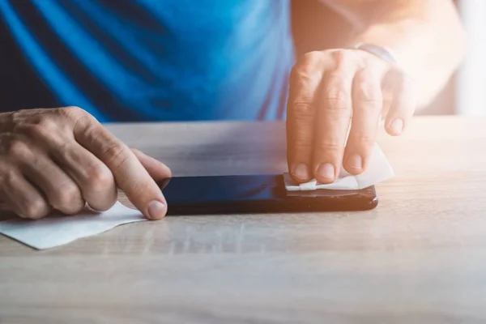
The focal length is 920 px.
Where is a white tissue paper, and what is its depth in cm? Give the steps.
Location: (349, 180)
Edges: (287, 189), (391, 168)
Span in the image = √((391 − 287)² + (189 − 168)²) = 106 px
Real span ≈ 7.4 cm
Distance from the camera = focal length × real span / span in the image = 920 × 7.4 / 106 = 64.2 cm
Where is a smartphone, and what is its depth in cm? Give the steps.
Location: (256, 197)
Edges: (162, 190), (377, 200)
Span in the image = √((377 − 162)² + (200 − 190)²) = 215 px
Real span ≈ 14.3 cm
Distance from the camera = focal length × real span / span in the image = 920 × 14.3 / 215 = 61.2 cm
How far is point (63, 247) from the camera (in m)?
0.561
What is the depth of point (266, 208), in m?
0.601
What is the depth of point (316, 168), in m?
0.628
